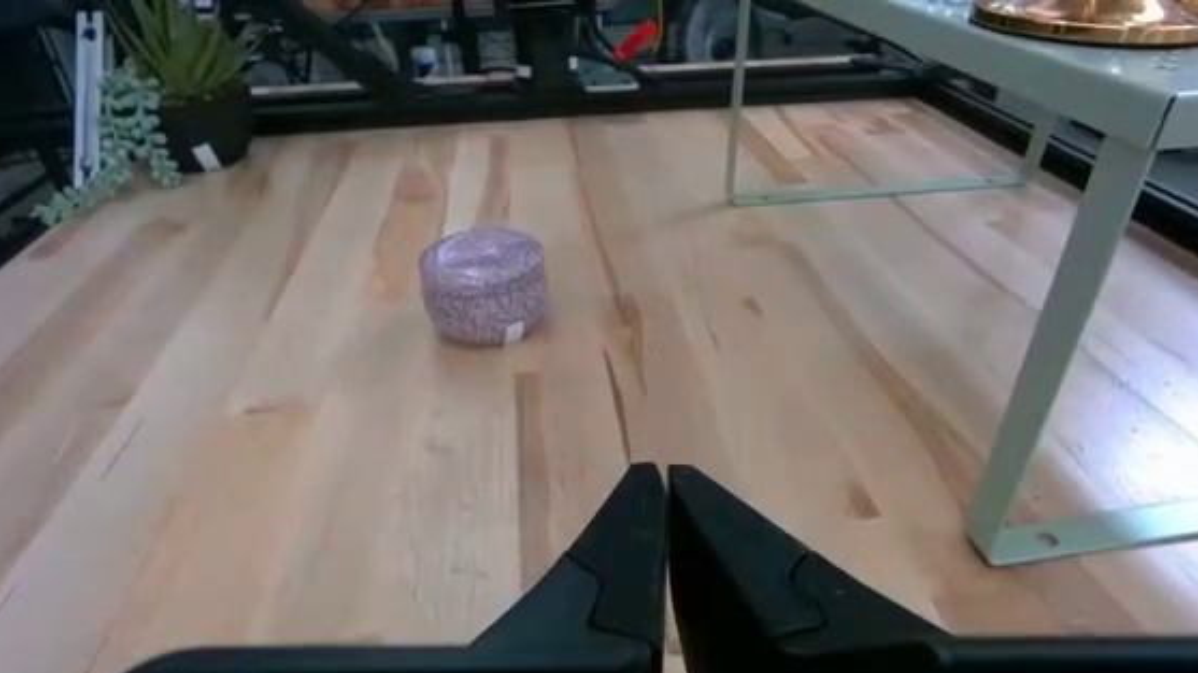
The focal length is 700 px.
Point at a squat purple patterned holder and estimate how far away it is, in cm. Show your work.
Pixel: (487, 265)
Opposite edges: (422, 284), (545, 284)
Size in pixels = 545 - 422 = 123 px
True size: about 5.8 cm
Distance = focal length * true size / size in pixels = 700 * 5.8 / 123 = 33.0 cm
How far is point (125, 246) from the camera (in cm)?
45.7
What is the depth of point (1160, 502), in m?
0.26
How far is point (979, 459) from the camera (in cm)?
27.7
